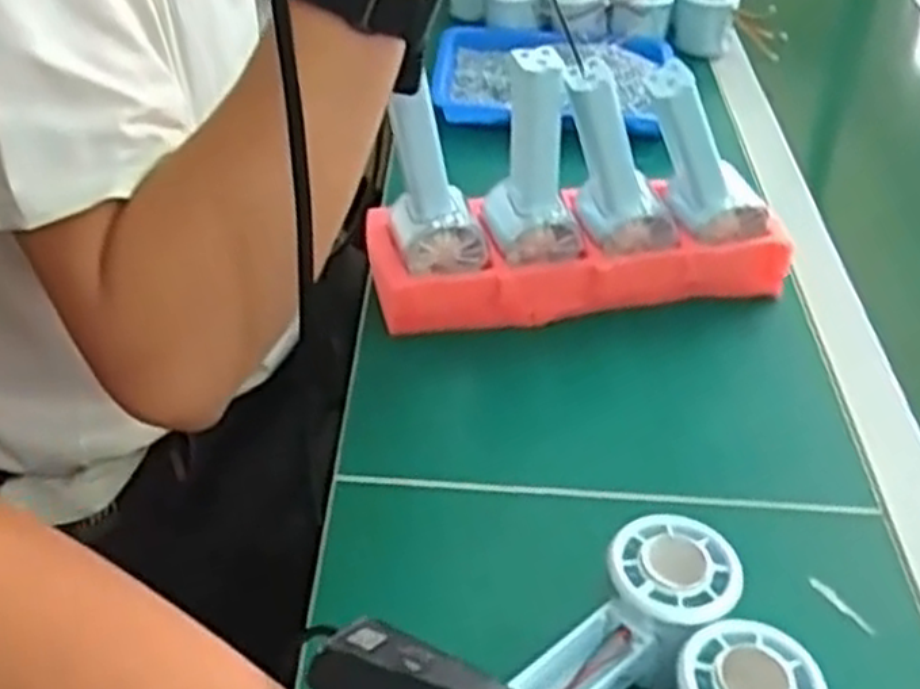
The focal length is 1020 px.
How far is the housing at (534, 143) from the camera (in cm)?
64.8
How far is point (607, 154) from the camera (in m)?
0.635
